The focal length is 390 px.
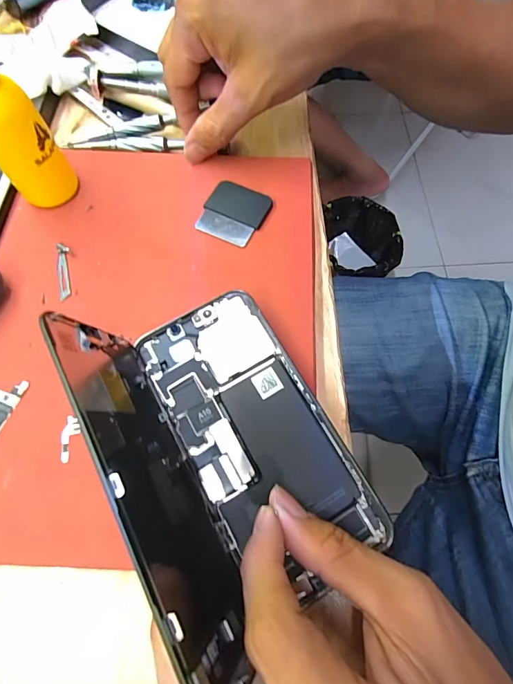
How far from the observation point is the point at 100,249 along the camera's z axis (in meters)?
0.243

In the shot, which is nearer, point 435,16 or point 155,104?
point 435,16

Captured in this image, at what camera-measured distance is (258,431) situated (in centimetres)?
19.6

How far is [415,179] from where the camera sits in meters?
0.995

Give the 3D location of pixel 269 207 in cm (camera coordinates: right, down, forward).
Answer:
(0.9, -8.9, 24.8)

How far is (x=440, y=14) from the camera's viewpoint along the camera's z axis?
0.217m

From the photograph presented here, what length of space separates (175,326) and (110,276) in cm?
5.7

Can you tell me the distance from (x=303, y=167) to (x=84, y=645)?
0.288 metres

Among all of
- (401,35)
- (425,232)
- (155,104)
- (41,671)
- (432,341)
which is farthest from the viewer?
(425,232)

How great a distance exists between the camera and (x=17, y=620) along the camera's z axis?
185 mm

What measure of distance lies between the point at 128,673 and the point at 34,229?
9.34 inches

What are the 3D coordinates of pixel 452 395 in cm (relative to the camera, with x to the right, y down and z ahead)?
(18.3, 4.8, 35.6)

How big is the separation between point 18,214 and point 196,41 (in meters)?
0.152

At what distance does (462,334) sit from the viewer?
13.95 inches

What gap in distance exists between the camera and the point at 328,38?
0.655 ft

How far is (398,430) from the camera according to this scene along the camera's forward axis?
15.85 inches

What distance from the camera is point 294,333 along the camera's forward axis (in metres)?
0.220

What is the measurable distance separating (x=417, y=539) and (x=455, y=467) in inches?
3.08

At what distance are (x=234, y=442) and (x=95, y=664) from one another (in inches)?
4.21

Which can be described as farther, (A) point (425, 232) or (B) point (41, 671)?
(A) point (425, 232)

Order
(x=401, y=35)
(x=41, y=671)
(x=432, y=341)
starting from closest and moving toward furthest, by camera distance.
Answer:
1. (x=41, y=671)
2. (x=401, y=35)
3. (x=432, y=341)

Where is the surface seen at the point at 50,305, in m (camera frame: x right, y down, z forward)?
(-0.119, -0.023, 0.230)

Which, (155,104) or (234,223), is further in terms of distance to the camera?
(155,104)
